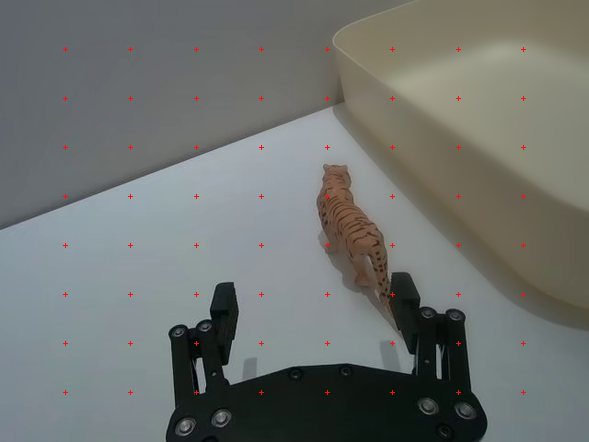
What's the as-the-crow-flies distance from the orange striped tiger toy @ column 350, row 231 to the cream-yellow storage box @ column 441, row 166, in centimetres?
around 8.3 centimeters
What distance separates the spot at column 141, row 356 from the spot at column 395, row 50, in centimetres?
around 38.8 centimeters
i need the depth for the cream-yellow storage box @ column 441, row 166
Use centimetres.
around 24.3 centimeters
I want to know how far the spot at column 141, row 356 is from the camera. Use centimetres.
around 24.0 centimeters
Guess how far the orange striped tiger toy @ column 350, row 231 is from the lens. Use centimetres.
around 21.8 centimeters
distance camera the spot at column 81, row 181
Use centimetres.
around 37.8 centimeters
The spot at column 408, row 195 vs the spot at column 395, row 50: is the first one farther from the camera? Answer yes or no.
no
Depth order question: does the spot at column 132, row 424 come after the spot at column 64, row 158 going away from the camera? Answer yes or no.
no
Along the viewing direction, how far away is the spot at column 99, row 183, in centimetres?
around 38.6 centimeters
